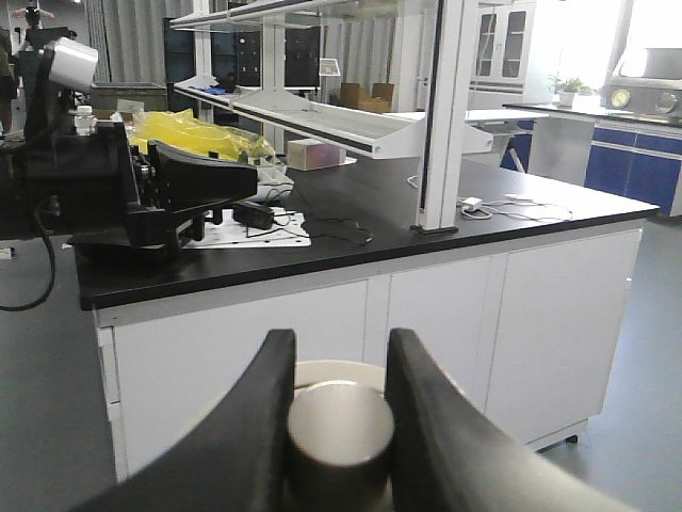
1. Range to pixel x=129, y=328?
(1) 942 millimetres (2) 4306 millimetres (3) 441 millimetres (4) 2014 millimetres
1
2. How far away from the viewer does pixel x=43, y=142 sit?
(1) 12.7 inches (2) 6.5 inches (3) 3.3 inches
1
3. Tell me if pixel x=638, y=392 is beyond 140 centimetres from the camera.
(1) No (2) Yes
2
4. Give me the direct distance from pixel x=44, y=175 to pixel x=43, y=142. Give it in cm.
2.1 centimetres.
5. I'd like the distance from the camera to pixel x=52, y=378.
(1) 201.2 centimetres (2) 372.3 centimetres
1
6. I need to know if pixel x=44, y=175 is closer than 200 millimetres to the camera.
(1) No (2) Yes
1
